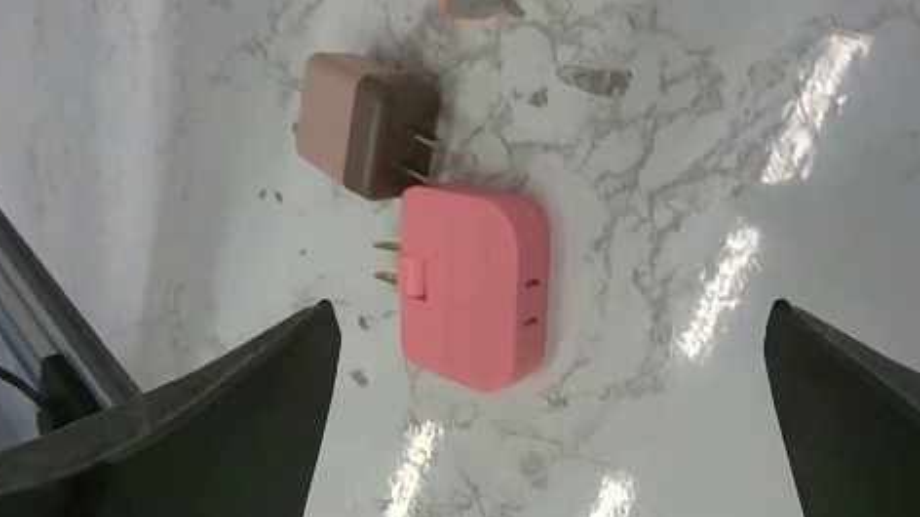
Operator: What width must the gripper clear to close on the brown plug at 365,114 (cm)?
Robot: I'd say 5.1 cm.
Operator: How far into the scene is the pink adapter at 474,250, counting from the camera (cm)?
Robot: That's 24.2 cm.
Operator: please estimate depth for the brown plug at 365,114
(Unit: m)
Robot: Estimated at 0.249 m.
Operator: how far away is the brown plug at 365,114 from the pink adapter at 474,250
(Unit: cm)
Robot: About 5.8 cm, straight-line.
